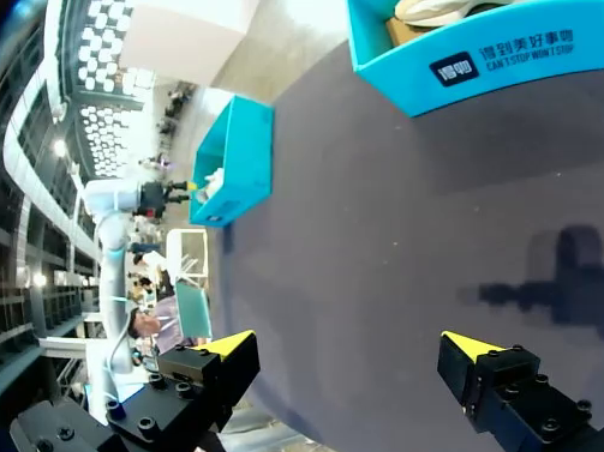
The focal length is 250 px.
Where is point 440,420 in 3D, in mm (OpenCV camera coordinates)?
(193, 294, 252)

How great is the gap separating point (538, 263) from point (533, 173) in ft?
0.368

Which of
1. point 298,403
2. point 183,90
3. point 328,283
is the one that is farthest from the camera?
point 183,90

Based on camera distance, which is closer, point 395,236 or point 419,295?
point 419,295

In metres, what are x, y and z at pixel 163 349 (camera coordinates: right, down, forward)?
(-1.109, 0.895, 1.565)

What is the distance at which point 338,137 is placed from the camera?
0.488m

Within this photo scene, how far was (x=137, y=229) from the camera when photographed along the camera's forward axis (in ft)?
22.511

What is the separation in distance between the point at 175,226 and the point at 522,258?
6.498 meters

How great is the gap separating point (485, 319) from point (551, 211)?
16.1 centimetres

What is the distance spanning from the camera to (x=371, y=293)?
386 mm

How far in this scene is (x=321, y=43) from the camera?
6.662 feet

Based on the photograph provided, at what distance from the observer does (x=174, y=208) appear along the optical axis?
5963mm

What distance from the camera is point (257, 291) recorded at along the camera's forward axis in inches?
26.94

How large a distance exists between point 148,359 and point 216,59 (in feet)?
21.826

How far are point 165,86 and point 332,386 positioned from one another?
799.7 cm

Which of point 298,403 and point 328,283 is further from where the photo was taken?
point 298,403

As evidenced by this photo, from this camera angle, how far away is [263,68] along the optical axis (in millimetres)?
3037

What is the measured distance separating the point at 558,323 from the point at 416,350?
0.694 ft

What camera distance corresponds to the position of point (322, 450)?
4.756 feet

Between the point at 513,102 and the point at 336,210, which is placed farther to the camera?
the point at 336,210

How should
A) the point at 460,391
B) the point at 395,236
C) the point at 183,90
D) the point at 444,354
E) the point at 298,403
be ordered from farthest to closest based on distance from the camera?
the point at 183,90, the point at 298,403, the point at 395,236, the point at 444,354, the point at 460,391

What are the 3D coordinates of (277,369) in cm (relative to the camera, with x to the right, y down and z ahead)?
(-7.7, 37.4, 58.8)

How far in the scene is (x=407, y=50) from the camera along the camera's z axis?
22.1 centimetres
